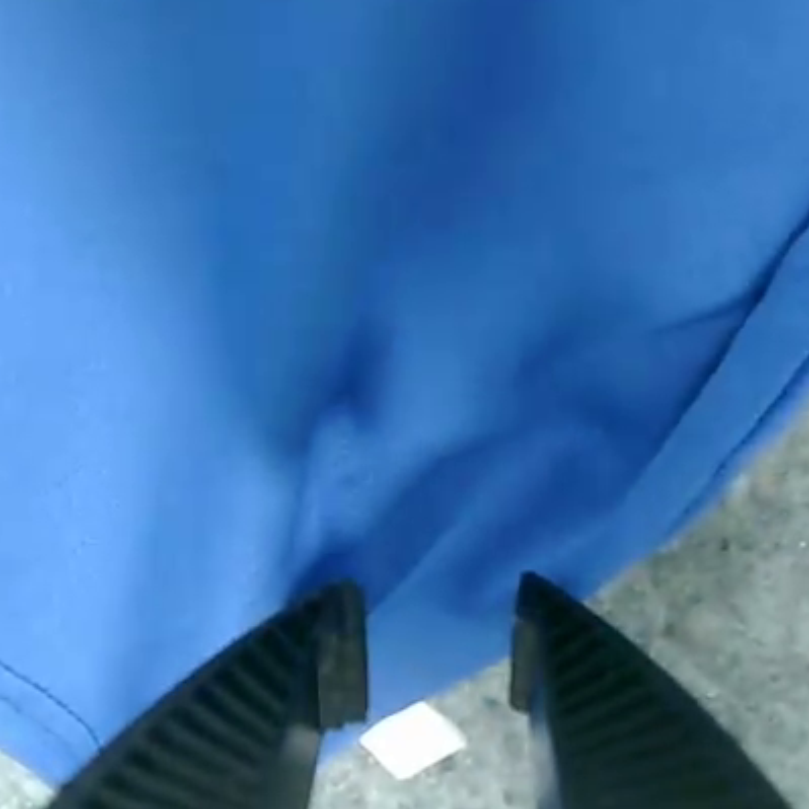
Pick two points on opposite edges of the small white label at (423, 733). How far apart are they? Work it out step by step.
True size ≈ 1.7 cm
Edges: (378, 759), (449, 720)
Size in the image = sqrt((449 - 378)^2 + (759 - 720)^2) = 81 px
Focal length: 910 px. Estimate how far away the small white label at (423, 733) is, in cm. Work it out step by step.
Distance from the camera = focal length * true size / size in the image = 910 * 1.7 / 81 = 19.1 cm
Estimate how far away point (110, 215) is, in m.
0.130
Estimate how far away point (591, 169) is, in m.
0.123
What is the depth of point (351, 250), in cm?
13.4
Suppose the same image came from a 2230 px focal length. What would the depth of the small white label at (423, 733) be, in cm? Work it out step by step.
Distance from the camera = focal length * true size / size in the image = 2230 * 1.7 / 81 = 46.8 cm
